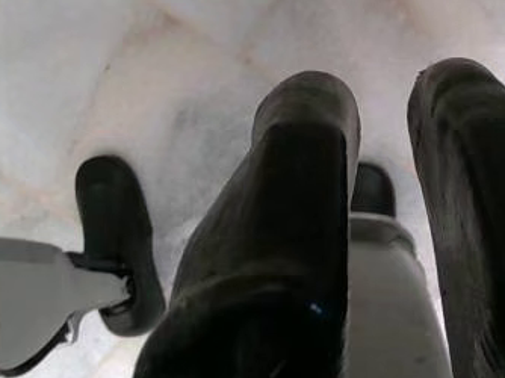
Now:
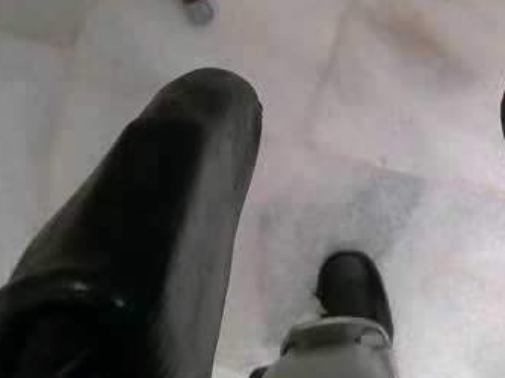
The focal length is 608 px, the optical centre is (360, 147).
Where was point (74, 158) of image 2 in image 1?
out of view
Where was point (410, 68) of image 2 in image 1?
[369, 15]
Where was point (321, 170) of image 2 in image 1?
[248, 88]
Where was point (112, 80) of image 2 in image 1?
out of view
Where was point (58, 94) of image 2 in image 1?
out of view
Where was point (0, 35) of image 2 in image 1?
out of view
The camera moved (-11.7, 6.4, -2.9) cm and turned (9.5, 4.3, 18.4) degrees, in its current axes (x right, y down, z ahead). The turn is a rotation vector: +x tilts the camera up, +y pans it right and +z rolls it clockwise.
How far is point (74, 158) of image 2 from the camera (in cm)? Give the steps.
In image 1: out of view, so can't triangulate
Estimated depth ≈ 64.6 cm
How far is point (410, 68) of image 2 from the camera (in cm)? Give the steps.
In image 1: (369, 15)
Lens distortion: small
With the camera's turn undone = (369, 15) rotated by (-9.5, -4.3, -18.4) degrees = (299, 127)
Parallax in x = 299 − 410 = -111 px
Pixels from centre = 299 − 360 = -61 px
Depth = (focal length × move right − pixels from centre × move ahead) ÷ parallax = (608 × (-11.7) − (-61) × (-2.9)) ÷ (-111) = (-7113.6 − 176.9) ÷ (-111) = -7290.5 ÷ (-111) = 65.7 cm
